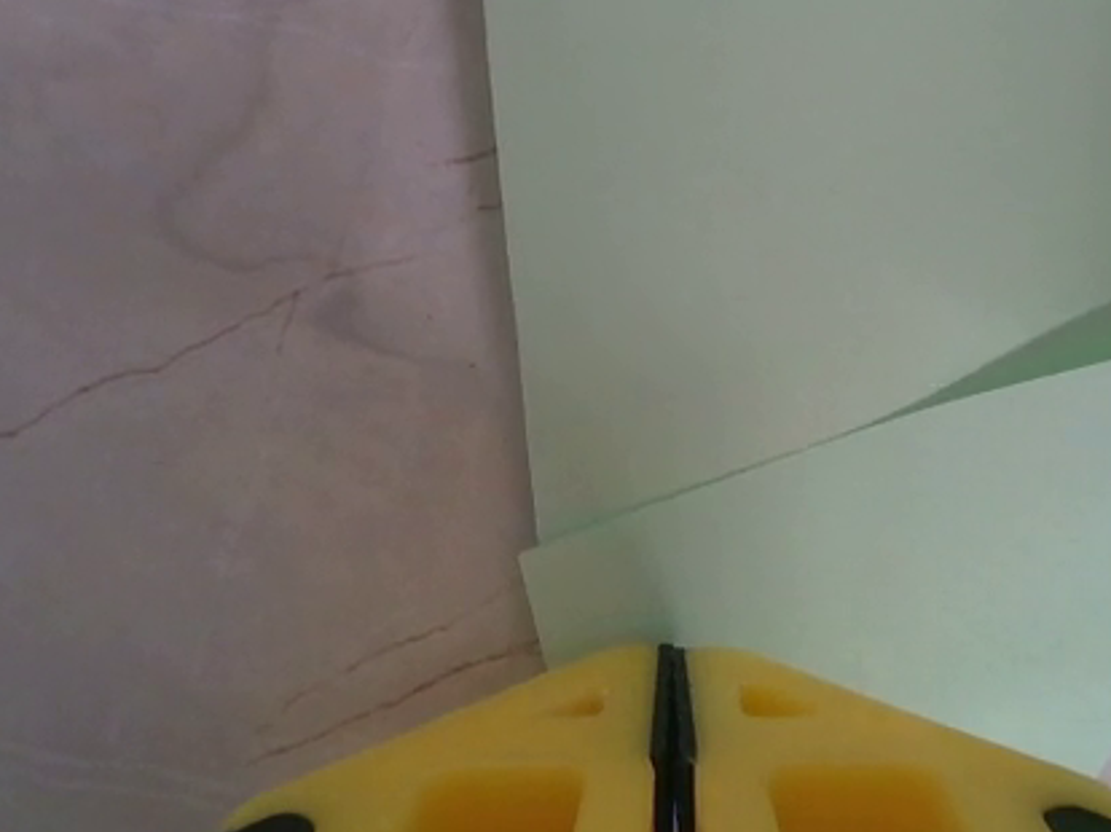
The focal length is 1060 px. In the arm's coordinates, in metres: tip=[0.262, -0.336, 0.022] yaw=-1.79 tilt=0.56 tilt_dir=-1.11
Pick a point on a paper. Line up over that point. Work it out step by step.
Paper: pixel (943, 1)
Spot straight below the gripper: (653, 681)
Gap right in the image ≈ 0.030 m
Gap up in the image ≈ 0.063 m
Image right, in the arm's axes = (cos(yaw), sin(yaw)) = (cos(-1.79), sin(-1.79)) = (-0.217, -0.976)
Image up, in the arm's axes = (-sin(yaw), cos(yaw)) = (0.976, -0.217)
Move = gap right * image right + gap up * image up = 0.030 * (-0.217, -0.976) + 0.063 * (0.976, -0.217) = (0.055, -0.043) m
New position = tip + move = (0.262, -0.336) + (0.055, -0.043) = (0.317, -0.379) m
Length of the move = sqrt(0.055^2 + (-0.043)^2) = 0.070 m
Already lined up (within 0.02 m)? 0.070 >= 0.02, so no
